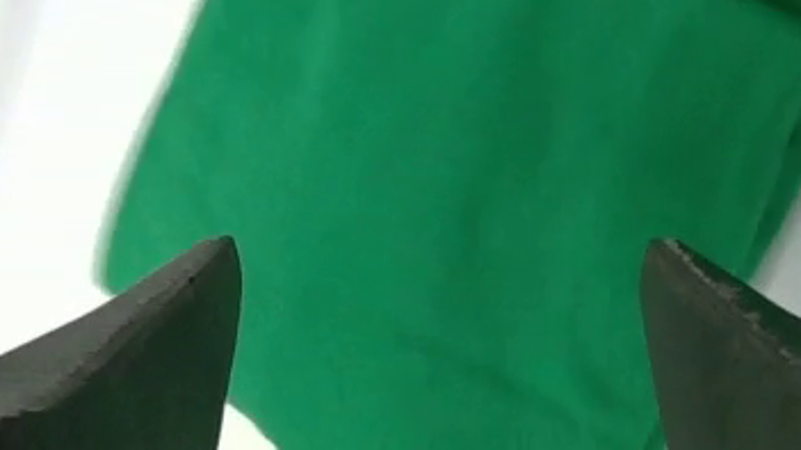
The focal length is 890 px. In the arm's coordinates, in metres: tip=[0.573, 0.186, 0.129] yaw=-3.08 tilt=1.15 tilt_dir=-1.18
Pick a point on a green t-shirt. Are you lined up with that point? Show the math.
Green t-shirt: pixel (523, 30)
Spot straight below the gripper: (671, 308)
Error right in the picture: about -0.032 m
Error up in the picture: about 0.078 m
Picture right, in the arm's axes = (cos(yaw), sin(yaw)) = (cos(-3.08), sin(-3.08)) = (-0.998, -0.062)
Picture up, in the arm's axes = (-sin(yaw), cos(yaw)) = (0.062, -0.998)
Move = error right * picture right + error up * picture up = -0.032 * (-0.998, -0.062) + 0.078 * (0.062, -0.998) = (0.037, -0.076) m
New position = tip + move = (0.573, 0.186) + (0.037, -0.076) = (0.610, 0.110) m
Distance to move = sqrt(0.037^2 + (-0.076)^2) = 0.085 m
Lined up (within 0.02 m)? 0.085 >= 0.02, so no
